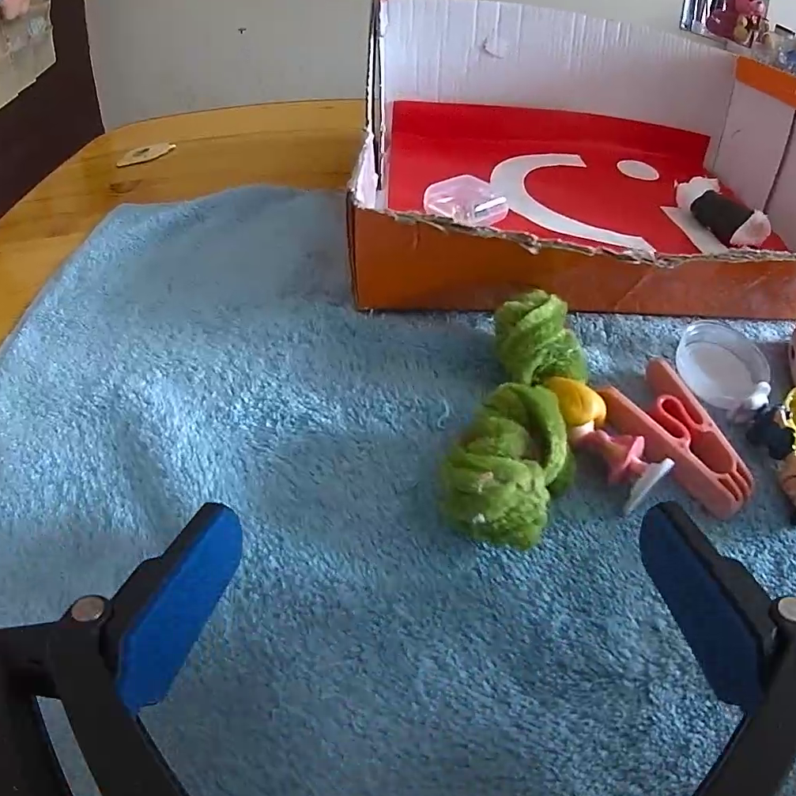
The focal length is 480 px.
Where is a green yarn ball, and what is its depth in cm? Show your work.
Position in the image: (511, 459)
Opposite edges: (472, 538), (548, 390)
Apparent size = √((548 − 472)² + (538 − 390)²) = 166 px
Physical size ≈ 4.3 cm
Depth = focal length × physical size ÷ apparent size = 480 × 4.3 ÷ 166 = 12.4 cm
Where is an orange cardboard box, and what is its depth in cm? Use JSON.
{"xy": [770, 127], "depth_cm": 23.3}
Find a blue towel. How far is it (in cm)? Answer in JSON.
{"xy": [388, 677], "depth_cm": 9.6}
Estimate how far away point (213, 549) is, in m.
0.09
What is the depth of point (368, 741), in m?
0.08
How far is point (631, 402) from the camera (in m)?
0.16
